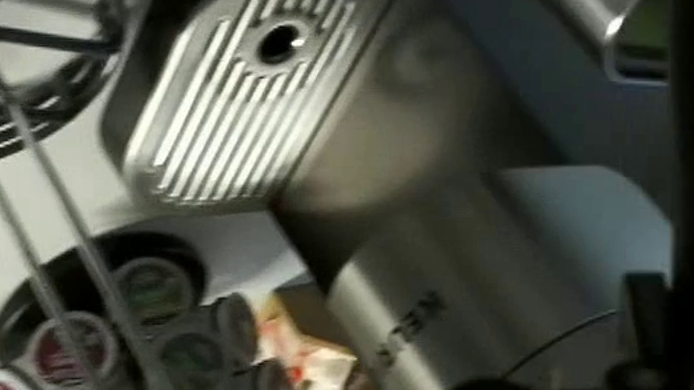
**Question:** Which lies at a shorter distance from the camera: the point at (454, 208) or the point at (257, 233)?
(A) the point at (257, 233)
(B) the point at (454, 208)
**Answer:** B

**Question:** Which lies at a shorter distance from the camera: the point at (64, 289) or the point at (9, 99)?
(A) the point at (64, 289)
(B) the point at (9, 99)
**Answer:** B

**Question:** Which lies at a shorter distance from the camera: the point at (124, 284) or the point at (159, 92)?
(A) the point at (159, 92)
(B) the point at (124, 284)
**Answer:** A

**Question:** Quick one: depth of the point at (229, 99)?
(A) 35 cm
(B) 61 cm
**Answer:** B

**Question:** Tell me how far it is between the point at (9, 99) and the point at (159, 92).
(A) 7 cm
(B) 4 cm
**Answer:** A

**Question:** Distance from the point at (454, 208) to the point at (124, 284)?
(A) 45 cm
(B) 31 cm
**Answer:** B

